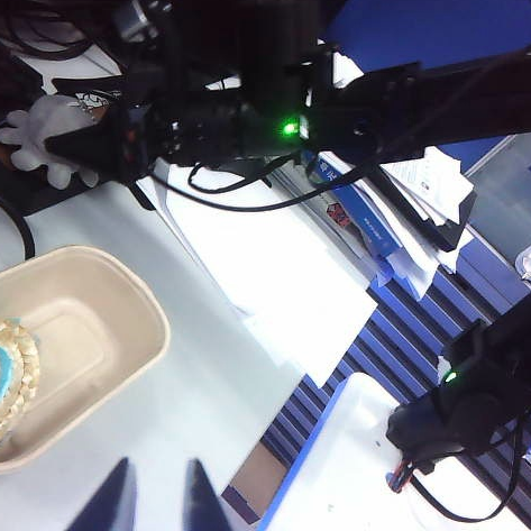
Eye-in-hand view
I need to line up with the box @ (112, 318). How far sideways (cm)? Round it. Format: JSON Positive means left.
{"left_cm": 7}

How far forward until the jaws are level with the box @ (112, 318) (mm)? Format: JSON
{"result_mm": 270}

